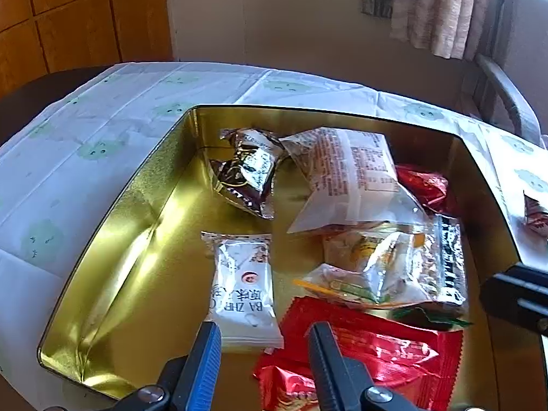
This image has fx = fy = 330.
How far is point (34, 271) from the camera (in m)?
0.241
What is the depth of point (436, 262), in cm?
21.6
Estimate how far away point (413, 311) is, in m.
0.201
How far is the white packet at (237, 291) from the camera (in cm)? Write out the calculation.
Actual span: about 4.0 cm
Edge pixels: (210, 293), (272, 290)
Span in the image = sqrt((272 - 210)^2 + (293 - 290)^2) = 62 px
Distance = focal length * actual span / span in the image = 330 * 4.0 / 62 = 21.3 cm
